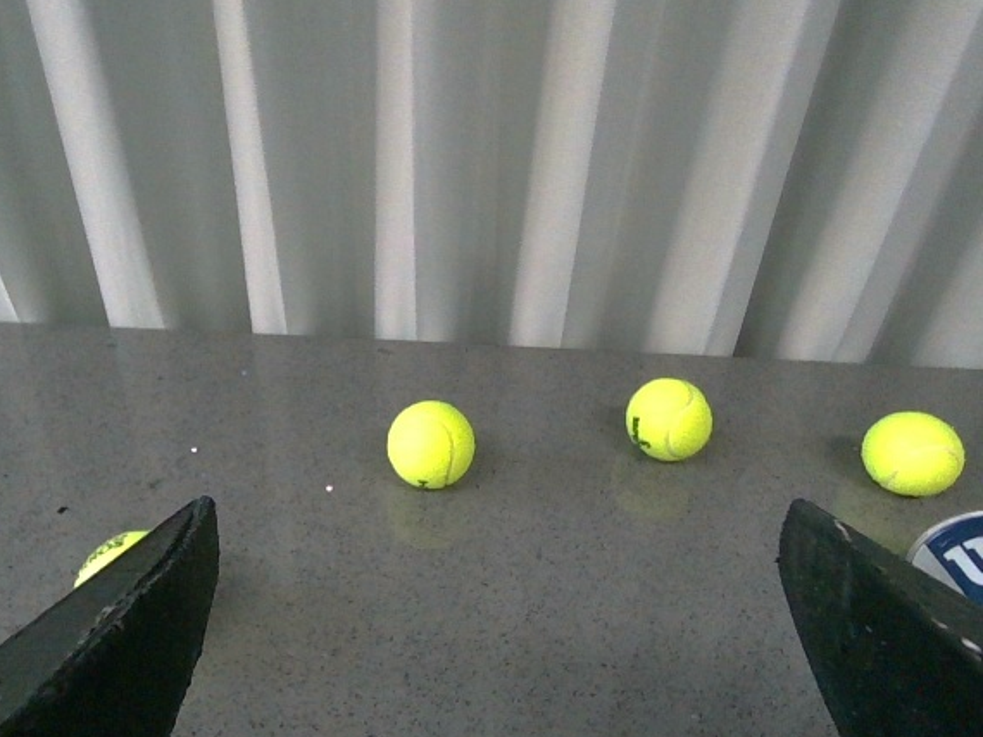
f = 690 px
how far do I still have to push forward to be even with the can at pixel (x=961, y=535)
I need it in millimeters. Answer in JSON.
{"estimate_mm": 204}
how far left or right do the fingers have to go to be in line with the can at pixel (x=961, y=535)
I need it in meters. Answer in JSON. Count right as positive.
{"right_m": 0.283}
